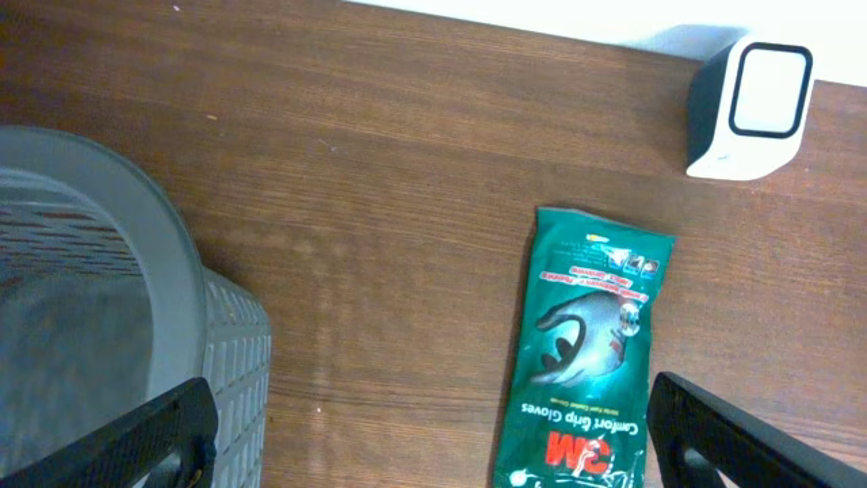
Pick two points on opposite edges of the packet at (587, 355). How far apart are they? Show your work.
Physical size: about 12.7 cm
Endpoints: (518, 346), (648, 363)
Apparent size = sqrt((648 - 518)^2 + (363 - 346)^2) = 131 px
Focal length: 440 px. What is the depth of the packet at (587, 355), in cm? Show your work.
Distance = focal length * physical size / apparent size = 440 * 12.7 / 131 = 42.7 cm
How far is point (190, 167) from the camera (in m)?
0.44
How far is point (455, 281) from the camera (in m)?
0.44
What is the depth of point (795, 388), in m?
0.45
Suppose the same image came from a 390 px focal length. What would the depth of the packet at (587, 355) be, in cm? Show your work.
Distance = focal length * physical size / apparent size = 390 * 12.7 / 131 = 37.8 cm
